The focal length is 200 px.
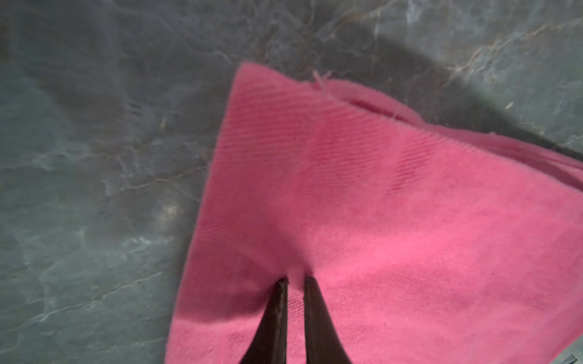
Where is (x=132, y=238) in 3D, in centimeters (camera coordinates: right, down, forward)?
(-6.7, 2.4, 8.4)

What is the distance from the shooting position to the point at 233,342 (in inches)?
4.46

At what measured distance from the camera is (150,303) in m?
0.100

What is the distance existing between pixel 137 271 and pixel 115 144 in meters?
0.056

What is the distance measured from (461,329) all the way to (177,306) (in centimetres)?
17.5

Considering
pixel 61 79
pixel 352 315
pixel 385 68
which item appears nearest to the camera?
pixel 61 79

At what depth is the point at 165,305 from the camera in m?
0.103

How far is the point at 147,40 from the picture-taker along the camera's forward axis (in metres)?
0.059

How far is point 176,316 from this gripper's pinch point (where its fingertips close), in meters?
0.062

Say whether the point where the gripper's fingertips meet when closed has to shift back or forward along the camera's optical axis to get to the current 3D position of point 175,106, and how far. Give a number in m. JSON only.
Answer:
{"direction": "back", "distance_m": 0.027}

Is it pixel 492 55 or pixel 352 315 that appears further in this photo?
pixel 352 315

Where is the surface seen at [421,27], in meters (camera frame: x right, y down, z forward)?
(0.048, -0.053, 0.077)

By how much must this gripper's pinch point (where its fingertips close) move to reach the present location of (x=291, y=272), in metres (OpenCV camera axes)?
(-0.001, -0.007, 0.003)

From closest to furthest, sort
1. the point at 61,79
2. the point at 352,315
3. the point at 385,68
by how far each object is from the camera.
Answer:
the point at 61,79
the point at 385,68
the point at 352,315

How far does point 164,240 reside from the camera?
0.088m

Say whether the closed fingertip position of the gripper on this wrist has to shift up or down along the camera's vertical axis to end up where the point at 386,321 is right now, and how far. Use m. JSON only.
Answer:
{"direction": "down", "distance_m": 0.030}

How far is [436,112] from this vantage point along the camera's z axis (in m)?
0.093

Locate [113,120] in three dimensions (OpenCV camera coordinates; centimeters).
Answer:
(-5.8, -1.7, 6.6)

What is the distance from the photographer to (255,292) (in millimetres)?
100

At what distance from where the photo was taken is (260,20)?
6.4cm

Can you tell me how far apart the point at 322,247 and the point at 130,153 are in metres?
0.084

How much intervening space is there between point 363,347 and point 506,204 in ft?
0.360

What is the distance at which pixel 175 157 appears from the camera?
0.246 ft

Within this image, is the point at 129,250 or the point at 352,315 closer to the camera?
the point at 129,250

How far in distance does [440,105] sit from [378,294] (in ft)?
0.311

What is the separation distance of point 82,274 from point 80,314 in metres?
0.024

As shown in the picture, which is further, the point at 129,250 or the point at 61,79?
the point at 129,250
